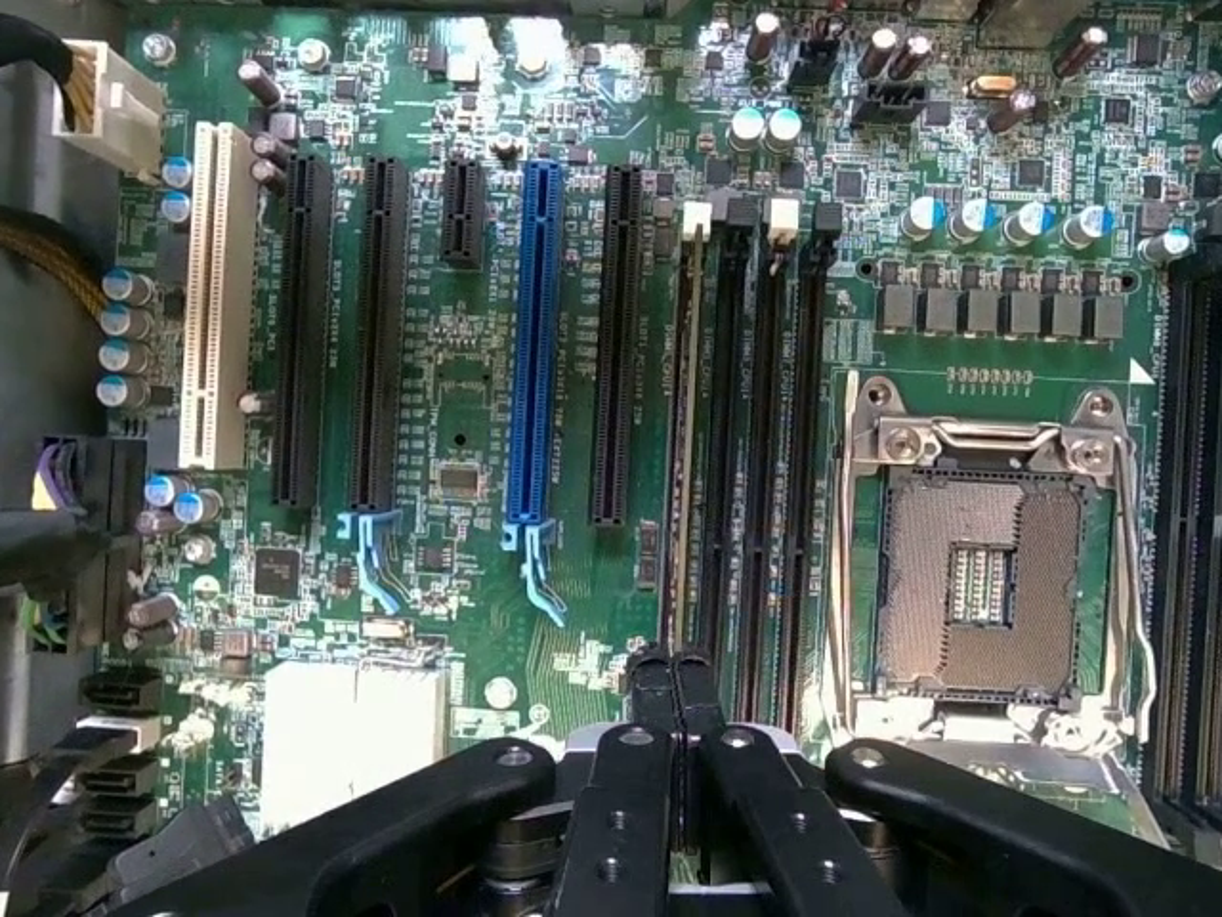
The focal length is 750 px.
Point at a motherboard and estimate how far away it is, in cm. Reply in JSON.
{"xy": [548, 344], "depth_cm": 18.7}
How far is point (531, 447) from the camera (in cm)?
18.8
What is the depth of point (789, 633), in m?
0.190
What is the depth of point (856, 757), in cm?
10.5
